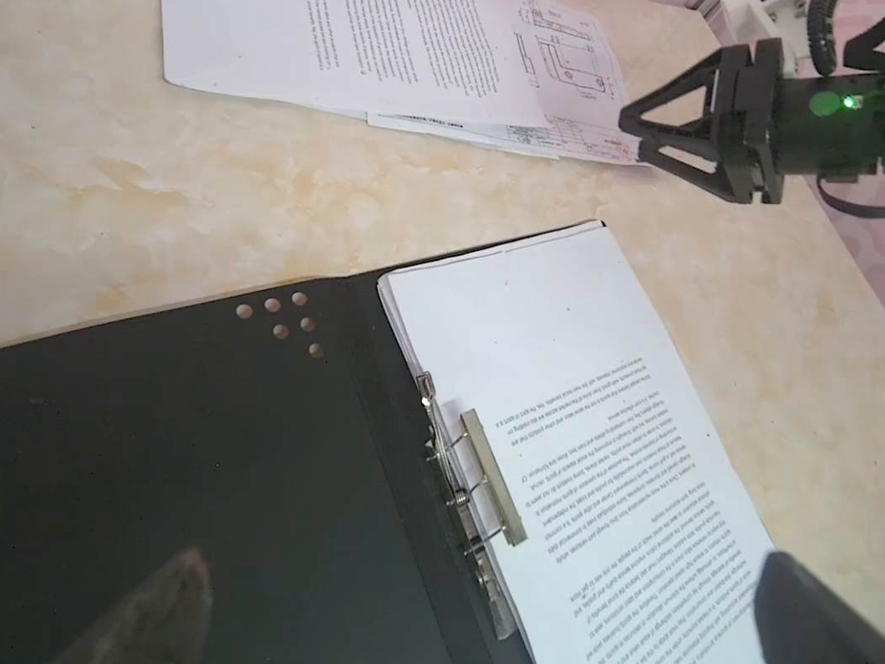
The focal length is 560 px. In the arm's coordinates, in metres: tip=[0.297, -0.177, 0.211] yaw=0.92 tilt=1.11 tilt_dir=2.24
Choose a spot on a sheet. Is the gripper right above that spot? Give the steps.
Sheet: pixel (533, 329)
Going straight down, the gripper lands at: (263, 637)
Gap right in the image ≈ 0.143 m
Gap up in the image ≈ 0.168 m
Image right, in the arm's axes = (cos(yaw), sin(yaw)) = (cos(0.92), sin(0.92)) = (0.606, 0.796)
Image up, in the arm's axes = (-sin(yaw), cos(yaw)) = (-0.796, 0.606)
Move = gap right × image right + gap up × image up = 0.143 × (0.606, 0.796) + 0.168 × (-0.796, 0.606) = (-0.047, 0.216) m
Target = tip + move = (0.297, -0.177) + (-0.047, 0.216) = (0.250, 0.039) m
Length of the move = √((-0.047)² + 0.216²) = 0.221 m
Lined up (within 0.02 m)? 0.221 ≥ 0.02, so no
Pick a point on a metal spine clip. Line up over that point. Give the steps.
Metal spine clip: pixel (439, 446)
Going straight down, the gripper lands at: (263, 637)
Gap right in the image ≈ 0.075 m
Gap up in the image ≈ 0.083 m
Image right, in the arm's axes = (cos(yaw), sin(yaw)) = (cos(0.92), sin(0.92)) = (0.606, 0.796)
Image up, in the arm's axes = (-sin(yaw), cos(yaw)) = (-0.796, 0.606)
Move = gap right × image right + gap up × image up = 0.075 × (0.606, 0.796) + 0.083 × (-0.796, 0.606) = (-0.021, 0.110) m
Target = tip + move = (0.297, -0.177) + (-0.021, 0.110) = (0.276, -0.067) m
Length of the move = √((-0.021)² + 0.110²) = 0.112 m
Lined up already (within 0.02 m)? 0.112 ≥ 0.02, so no
